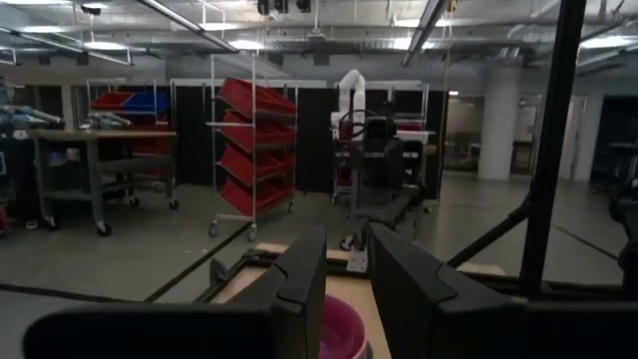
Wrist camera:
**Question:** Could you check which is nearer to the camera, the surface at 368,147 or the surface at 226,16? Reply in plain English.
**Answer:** Closer: the surface at 368,147

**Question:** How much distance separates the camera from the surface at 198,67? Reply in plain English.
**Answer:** I'd estimate 18.4 ft.

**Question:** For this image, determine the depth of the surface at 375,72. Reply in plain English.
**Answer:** Its depth is about 17.8 ft.

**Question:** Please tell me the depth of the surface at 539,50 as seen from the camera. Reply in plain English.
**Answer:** Roughly 16.5 ft from the viewpoint.

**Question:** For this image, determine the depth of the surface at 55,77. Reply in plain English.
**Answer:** I'd estimate 16.9 ft.

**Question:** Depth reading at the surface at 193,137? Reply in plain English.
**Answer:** Close to 15.8 ft.

